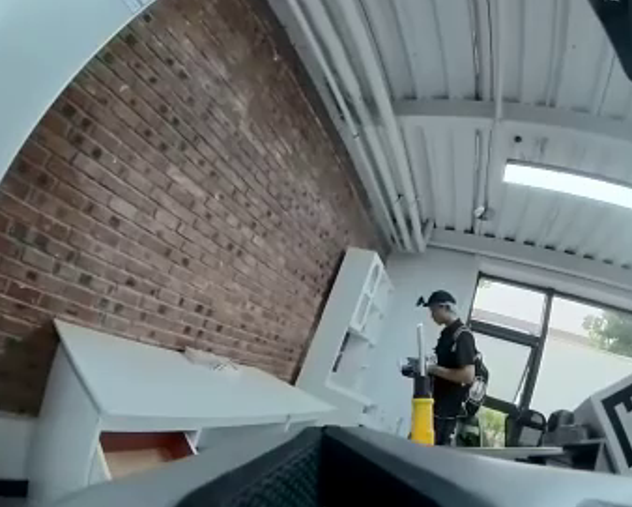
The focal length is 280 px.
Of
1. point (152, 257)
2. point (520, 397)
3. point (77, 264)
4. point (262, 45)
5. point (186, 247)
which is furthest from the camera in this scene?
point (520, 397)

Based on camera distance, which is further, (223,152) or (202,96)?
(223,152)

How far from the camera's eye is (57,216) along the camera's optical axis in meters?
0.76

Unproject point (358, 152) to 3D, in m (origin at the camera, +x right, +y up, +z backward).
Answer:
(0.340, 0.830, -2.275)

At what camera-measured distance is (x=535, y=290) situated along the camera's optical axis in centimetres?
297.8

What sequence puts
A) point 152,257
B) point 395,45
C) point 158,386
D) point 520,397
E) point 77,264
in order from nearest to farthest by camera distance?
point 158,386, point 77,264, point 152,257, point 395,45, point 520,397

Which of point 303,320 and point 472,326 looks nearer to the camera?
point 303,320

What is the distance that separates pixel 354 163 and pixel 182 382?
7.117ft

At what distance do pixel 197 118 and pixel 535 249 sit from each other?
3530 mm

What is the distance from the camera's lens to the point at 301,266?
6.690 feet

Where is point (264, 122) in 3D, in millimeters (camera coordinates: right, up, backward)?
(-278, 727, -1507)

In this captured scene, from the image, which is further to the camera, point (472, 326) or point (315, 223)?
point (472, 326)

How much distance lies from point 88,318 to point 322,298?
176.1cm

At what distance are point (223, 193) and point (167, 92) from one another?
52.0cm

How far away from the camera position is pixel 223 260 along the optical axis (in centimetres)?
142.5

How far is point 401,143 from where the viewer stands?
198.2 cm

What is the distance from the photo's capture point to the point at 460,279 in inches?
123.82

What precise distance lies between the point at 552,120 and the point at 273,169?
1771 millimetres

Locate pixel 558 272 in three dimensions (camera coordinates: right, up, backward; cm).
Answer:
(285.6, -12.4, -273.9)

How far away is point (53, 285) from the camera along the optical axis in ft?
2.50

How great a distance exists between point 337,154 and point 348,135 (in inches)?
6.65

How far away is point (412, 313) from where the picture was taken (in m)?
3.16

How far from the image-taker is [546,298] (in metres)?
2.87
